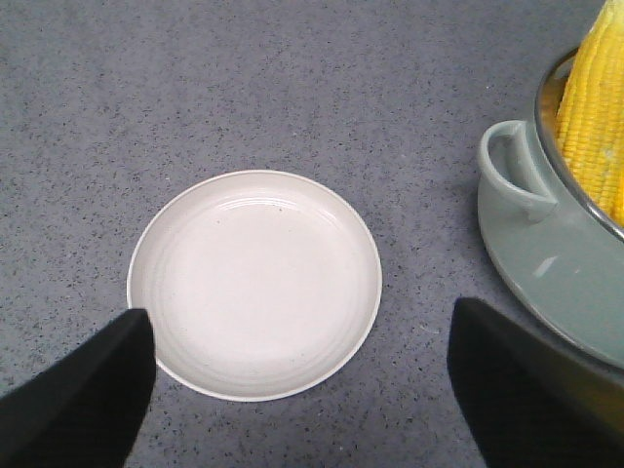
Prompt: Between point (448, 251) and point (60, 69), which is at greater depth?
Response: Point (60, 69) is farther.

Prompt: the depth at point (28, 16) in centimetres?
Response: 59 centimeters.

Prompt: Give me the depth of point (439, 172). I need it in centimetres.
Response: The camera is 47 centimeters from point (439, 172).

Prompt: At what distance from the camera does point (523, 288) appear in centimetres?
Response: It's roughly 36 centimeters from the lens.

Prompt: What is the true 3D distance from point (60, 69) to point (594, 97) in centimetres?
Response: Roughly 51 centimeters.

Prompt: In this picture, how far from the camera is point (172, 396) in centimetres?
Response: Depth: 35 centimeters.

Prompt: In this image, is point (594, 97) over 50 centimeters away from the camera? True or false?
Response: false

